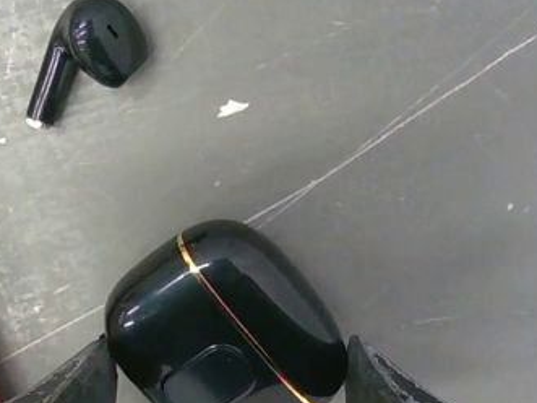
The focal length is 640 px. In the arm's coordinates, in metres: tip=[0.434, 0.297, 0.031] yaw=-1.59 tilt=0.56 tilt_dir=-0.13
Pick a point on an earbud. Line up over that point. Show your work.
Earbud: at (98, 38)
Going straight down, the gripper lands at: (232, 358)
Error right in the picture ≈ -0.026 m
Error up in the picture ≈ 0.070 m
Picture right, in the arm's axes = (cos(yaw), sin(yaw)) = (cos(-1.59), sin(-1.59)) = (-0.019, -1.000)
Picture up, in the arm's axes = (-sin(yaw), cos(yaw)) = (1.000, -0.019)
Move = error right × picture right + error up × picture up = -0.026 × (-0.019, -1.000) + 0.070 × (1.000, -0.019) = (0.070, 0.025) m
New position = tip + move = (0.434, 0.297) + (0.070, 0.025) = (0.504, 0.322) m
Distance to move = √(0.070² + 0.025²) = 0.074 m
Lined up before the move (within 0.02 m)? 0.074 ≥ 0.02, so no
